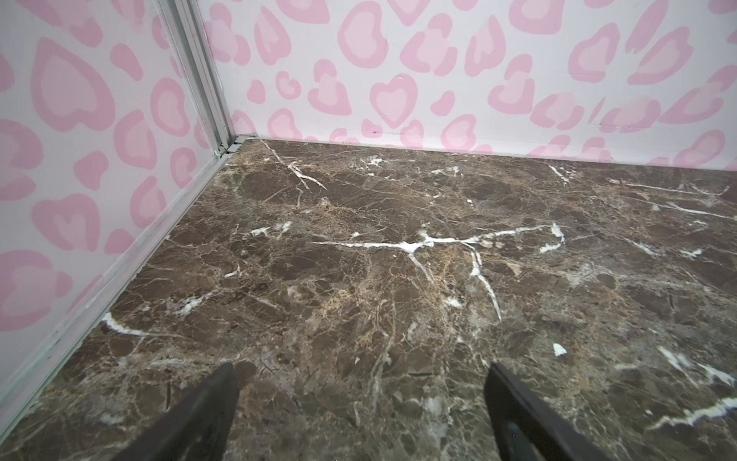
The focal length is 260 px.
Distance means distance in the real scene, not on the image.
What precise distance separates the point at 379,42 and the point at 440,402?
402 mm

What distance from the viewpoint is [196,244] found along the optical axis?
0.27 metres

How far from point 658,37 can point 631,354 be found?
38.7cm

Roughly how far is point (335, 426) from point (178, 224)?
25.2cm

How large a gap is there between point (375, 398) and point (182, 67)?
18.34 inches

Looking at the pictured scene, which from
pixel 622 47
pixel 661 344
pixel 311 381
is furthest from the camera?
pixel 622 47

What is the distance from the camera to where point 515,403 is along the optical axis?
0.249 feet

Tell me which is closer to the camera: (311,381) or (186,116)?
(311,381)

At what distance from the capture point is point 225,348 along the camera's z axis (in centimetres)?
19.7

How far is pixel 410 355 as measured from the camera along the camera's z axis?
0.20 meters

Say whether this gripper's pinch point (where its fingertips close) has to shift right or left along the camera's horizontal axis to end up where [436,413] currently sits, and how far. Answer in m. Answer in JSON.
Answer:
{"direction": "right", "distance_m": 0.052}

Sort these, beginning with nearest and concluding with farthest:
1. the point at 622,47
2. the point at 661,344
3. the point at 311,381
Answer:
the point at 311,381 → the point at 661,344 → the point at 622,47

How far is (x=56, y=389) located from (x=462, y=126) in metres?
0.52

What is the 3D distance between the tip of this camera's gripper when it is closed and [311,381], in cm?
10.6

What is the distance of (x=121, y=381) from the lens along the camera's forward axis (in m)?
0.18

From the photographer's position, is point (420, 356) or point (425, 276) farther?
point (425, 276)

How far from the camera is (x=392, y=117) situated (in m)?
0.42

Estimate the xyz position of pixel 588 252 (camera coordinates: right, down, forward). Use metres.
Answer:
(0.242, 0.022, 0.272)

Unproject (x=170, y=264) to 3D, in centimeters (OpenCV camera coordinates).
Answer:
(-18.1, 3.1, 24.8)

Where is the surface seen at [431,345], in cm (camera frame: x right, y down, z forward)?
(5.7, 8.4, 20.2)

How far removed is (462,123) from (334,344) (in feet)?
1.24

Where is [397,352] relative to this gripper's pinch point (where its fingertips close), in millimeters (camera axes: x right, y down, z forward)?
(31, 36, 104)

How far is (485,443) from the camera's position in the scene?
16.1 cm

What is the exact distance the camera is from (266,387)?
0.18m

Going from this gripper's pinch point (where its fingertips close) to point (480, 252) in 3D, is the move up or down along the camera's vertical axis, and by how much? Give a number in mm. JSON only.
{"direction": "up", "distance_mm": 30}

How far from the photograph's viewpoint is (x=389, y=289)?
0.23m
